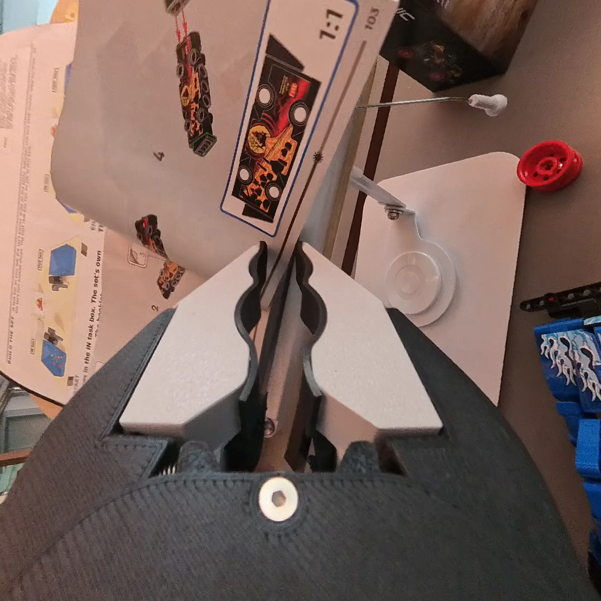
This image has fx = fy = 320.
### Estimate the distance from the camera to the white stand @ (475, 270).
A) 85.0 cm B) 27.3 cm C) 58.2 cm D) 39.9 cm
B)

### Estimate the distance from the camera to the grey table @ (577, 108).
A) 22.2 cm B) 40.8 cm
A)

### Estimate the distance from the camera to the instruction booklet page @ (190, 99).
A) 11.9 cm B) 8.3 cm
A)

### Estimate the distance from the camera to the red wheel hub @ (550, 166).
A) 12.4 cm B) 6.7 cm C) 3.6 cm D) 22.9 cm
D)

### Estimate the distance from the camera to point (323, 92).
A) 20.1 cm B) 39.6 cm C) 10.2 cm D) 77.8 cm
C)

